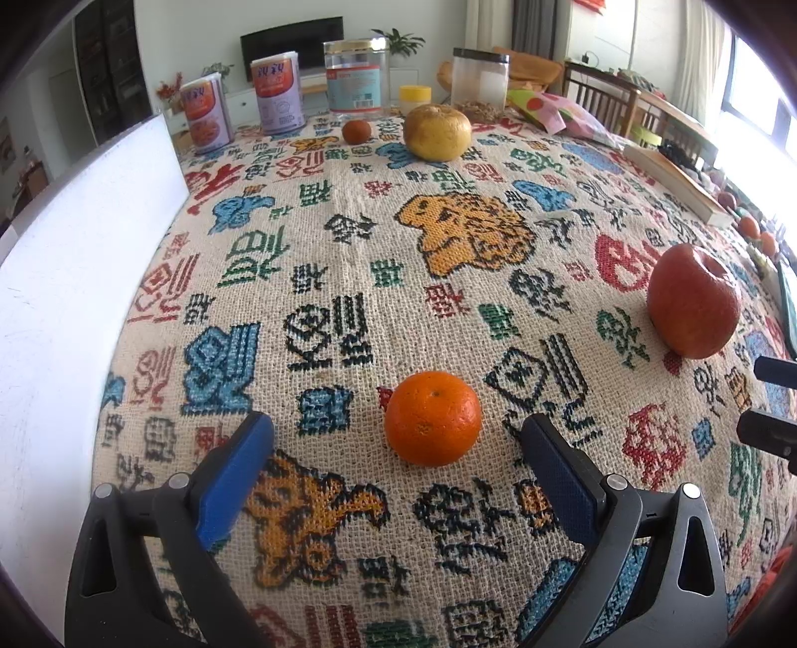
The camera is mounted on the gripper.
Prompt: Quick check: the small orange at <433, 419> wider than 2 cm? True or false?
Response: True

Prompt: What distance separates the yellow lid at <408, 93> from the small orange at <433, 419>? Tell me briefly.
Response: Estimated: 44.2 cm.

